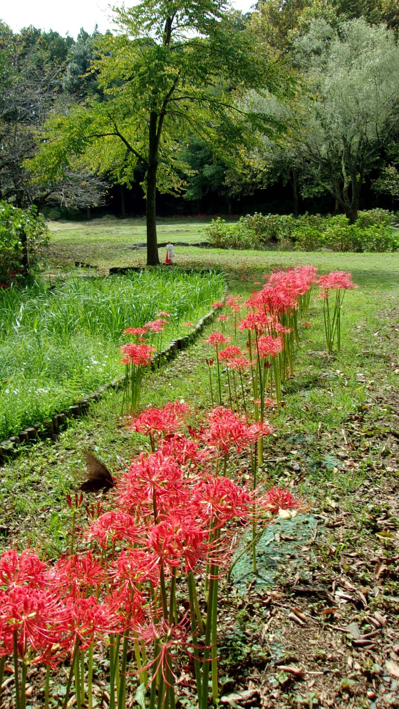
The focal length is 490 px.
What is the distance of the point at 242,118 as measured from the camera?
17.5 meters

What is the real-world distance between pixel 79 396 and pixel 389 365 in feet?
9.29

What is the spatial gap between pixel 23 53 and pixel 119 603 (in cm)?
1866

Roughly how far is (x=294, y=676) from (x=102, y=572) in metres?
1.00

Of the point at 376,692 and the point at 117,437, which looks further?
the point at 117,437

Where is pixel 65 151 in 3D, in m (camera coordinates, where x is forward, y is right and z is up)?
(10.95, -2.98, 4.49)

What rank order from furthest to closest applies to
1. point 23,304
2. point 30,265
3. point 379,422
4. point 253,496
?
1. point 30,265
2. point 23,304
3. point 379,422
4. point 253,496

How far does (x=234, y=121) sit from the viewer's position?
44.0ft

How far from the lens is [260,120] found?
39.1 ft

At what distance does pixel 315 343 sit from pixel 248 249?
520 inches

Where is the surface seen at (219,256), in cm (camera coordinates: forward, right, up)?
(1530, 61, 303)

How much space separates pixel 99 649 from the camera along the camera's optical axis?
1.79m

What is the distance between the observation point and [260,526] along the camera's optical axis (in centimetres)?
227

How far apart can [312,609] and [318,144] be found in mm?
21372

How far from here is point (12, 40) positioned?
13.6m

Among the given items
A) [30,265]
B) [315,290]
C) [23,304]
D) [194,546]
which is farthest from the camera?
[30,265]

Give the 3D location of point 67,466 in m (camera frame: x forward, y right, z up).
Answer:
(3.17, -0.85, -0.72)

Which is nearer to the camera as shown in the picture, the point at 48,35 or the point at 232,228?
the point at 232,228

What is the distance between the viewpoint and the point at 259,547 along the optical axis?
229cm

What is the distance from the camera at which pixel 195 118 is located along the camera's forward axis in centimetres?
1288

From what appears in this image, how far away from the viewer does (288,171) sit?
25953mm

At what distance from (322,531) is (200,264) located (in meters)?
11.4
